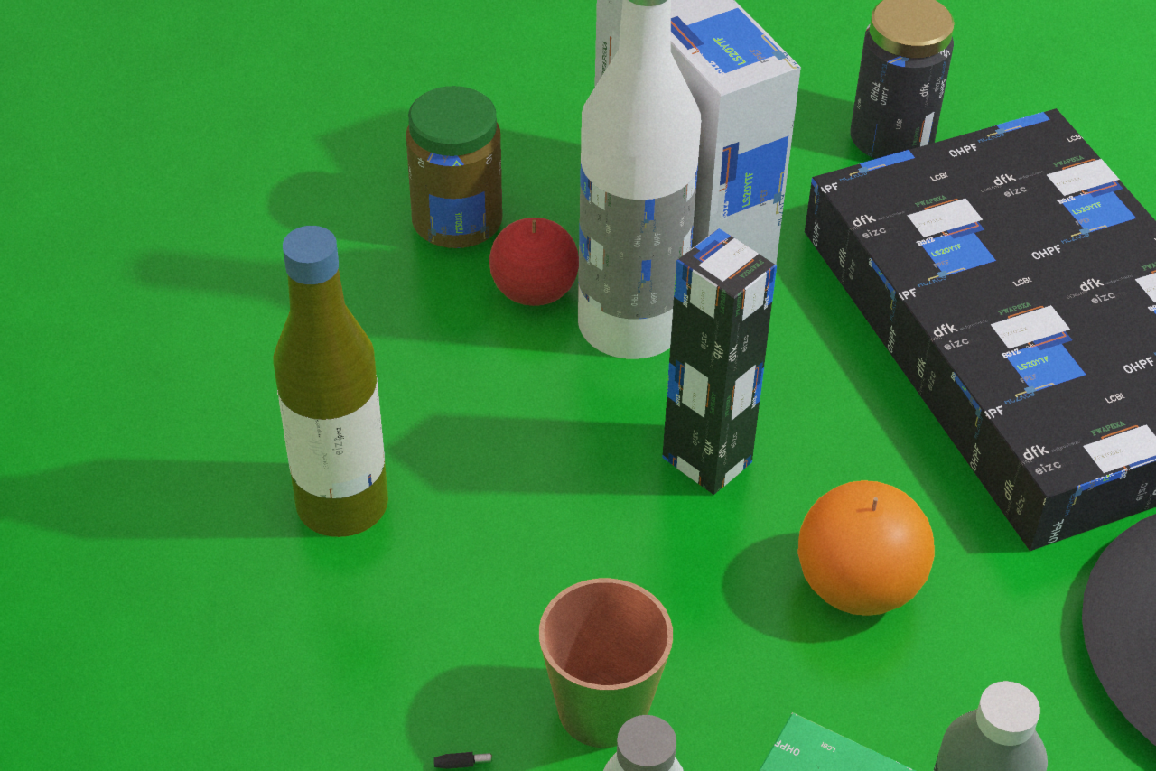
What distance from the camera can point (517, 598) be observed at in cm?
120.6

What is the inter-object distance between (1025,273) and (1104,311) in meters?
0.06

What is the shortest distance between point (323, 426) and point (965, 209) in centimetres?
49.7

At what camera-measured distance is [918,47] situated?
1.39 meters

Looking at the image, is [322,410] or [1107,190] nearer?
[322,410]

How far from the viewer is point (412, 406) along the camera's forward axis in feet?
4.30

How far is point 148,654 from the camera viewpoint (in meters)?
1.18

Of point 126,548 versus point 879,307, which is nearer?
point 126,548

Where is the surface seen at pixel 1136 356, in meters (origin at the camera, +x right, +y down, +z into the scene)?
(0.367, -0.019, 1.273)

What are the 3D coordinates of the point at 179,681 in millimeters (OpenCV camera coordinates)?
(-239, 178, 1163)

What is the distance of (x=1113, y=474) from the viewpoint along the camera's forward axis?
3.958 ft

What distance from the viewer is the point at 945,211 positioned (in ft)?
4.47

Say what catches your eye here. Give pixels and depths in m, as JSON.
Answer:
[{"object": "box", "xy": [717, 358], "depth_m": 1.171}, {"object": "jar", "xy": [454, 167], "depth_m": 1.346}]

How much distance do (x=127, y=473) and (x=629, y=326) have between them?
0.35 metres

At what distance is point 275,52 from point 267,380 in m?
0.35

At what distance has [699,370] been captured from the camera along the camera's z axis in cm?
119.3

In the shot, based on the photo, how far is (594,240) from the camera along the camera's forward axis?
127.4cm

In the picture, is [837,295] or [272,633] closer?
[272,633]
